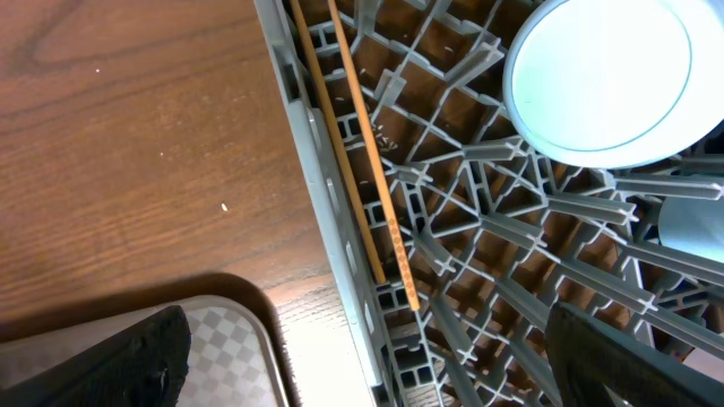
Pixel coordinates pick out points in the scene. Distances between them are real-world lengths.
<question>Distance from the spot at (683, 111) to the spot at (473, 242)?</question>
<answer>roughly 14.3 centimetres</answer>
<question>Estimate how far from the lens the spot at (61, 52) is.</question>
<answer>Roughly 27.6 centimetres from the viewpoint.</answer>
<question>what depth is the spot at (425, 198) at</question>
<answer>About 27.9 centimetres from the camera.</answer>
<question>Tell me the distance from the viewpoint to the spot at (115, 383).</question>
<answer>The camera is 6.9 centimetres from the spot at (115, 383).</answer>
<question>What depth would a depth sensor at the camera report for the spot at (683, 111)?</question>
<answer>Estimated at 17.2 centimetres.</answer>
